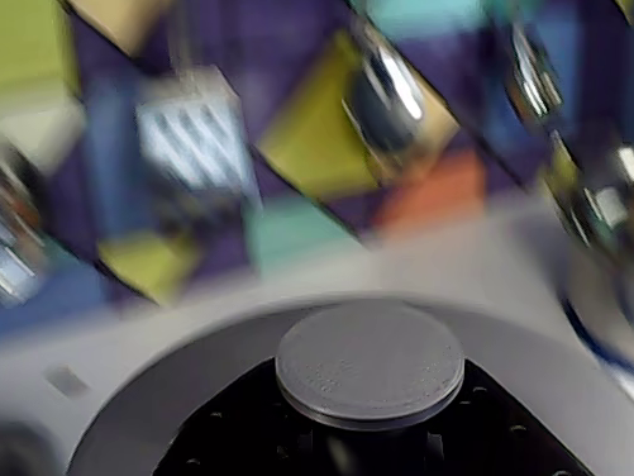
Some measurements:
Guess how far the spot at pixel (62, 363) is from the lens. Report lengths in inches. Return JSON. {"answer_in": 11.4}
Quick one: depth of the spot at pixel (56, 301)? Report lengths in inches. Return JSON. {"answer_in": 12.0}
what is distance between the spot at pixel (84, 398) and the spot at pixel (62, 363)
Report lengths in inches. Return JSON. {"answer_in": 1.0}
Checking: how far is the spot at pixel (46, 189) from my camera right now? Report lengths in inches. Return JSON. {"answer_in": 11.3}
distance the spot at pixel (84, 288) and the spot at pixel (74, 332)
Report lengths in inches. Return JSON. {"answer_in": 0.7}
